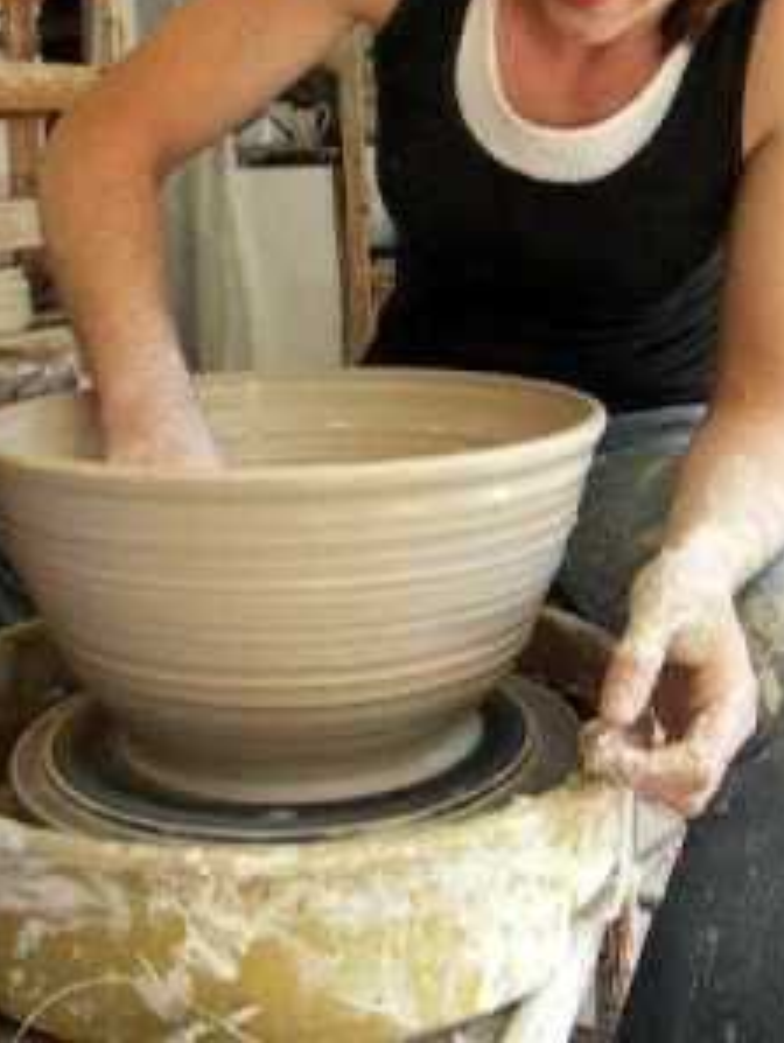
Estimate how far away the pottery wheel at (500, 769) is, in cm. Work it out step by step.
Edge pixels: (9, 776), (576, 754)
True size: about 30.5 cm
Size in pixels = sqrt((576 - 9)^2 + (776 - 754)^2) = 567 px
Focal length: about 1500 px
Distance = focal length * true size / size in pixels = 1500 * 30.5 / 567 = 80.7 cm
